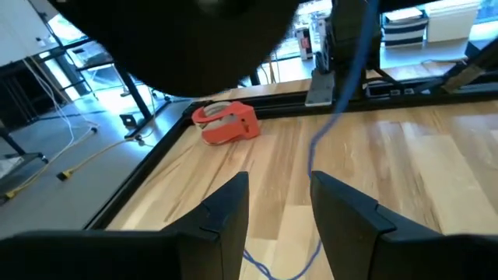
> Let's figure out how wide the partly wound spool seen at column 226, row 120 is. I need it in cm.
Around 11.5 centimeters
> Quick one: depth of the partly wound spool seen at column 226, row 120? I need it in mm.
Around 469 millimeters
